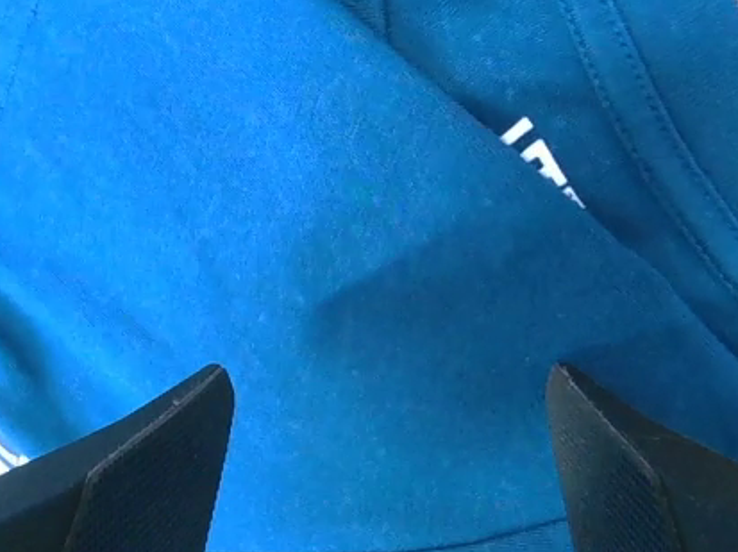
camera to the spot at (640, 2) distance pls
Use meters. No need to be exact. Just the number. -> 0.12
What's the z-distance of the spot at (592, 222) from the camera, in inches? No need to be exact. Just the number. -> 5
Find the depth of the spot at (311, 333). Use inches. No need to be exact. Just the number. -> 6
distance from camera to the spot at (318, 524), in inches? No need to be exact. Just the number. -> 7
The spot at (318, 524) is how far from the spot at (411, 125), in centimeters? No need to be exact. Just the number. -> 10
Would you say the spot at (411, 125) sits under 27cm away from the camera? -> Yes.
